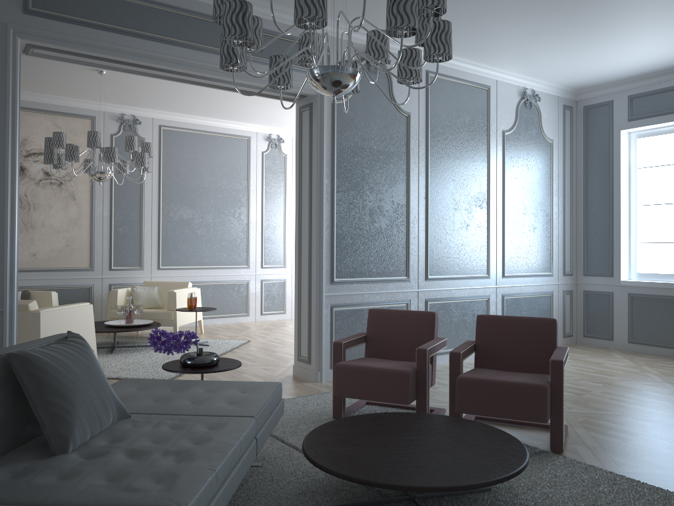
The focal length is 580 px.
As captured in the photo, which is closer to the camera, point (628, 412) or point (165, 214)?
point (628, 412)

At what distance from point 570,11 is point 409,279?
7.79 feet

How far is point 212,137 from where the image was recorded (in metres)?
7.84

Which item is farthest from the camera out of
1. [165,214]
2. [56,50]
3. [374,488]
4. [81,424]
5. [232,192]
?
[232,192]

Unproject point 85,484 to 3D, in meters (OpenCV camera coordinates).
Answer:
(-0.67, 0.65, 1.56)

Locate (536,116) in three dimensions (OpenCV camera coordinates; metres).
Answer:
(2.06, -1.30, 6.01)

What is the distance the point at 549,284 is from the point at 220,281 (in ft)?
13.8

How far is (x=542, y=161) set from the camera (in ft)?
19.9

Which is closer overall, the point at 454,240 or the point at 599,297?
the point at 454,240

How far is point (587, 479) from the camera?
2.54 metres

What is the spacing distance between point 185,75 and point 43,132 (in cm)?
357

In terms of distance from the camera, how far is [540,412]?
2.80 metres

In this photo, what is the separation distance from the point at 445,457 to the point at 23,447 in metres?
1.44

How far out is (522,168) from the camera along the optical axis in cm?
588

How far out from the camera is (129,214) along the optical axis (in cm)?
720

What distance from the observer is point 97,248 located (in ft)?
22.9

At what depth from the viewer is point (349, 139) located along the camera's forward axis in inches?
182

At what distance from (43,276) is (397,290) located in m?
4.22

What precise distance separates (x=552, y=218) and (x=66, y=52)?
478 cm

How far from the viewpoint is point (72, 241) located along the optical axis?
681 centimetres

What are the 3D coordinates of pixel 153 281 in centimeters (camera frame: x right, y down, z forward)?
(-232, 48, 736)

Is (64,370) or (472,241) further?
(472,241)

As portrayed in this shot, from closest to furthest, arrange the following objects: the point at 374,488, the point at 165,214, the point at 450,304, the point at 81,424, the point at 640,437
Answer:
the point at 81,424, the point at 374,488, the point at 640,437, the point at 450,304, the point at 165,214
